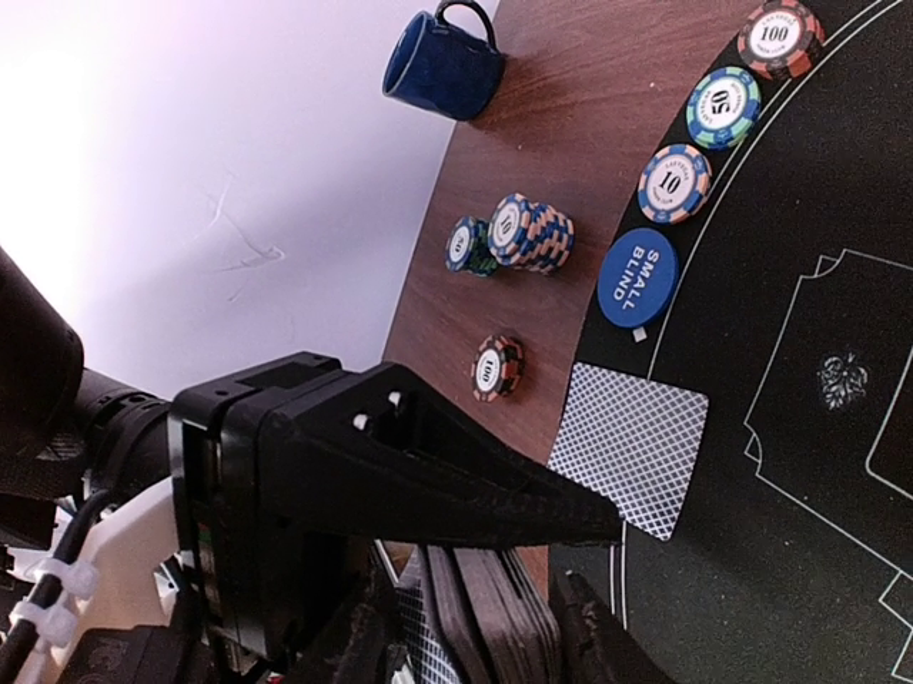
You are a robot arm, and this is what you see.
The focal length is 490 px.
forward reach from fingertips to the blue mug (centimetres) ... 37.3
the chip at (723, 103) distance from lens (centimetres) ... 17.6
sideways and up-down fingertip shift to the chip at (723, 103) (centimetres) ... right: 11.3, up: 11.2
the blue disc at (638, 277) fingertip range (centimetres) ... 16.8
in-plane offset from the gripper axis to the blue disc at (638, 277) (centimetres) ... right: 7.9, up: 2.7
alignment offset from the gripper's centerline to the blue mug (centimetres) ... left: 1.8, up: 14.7
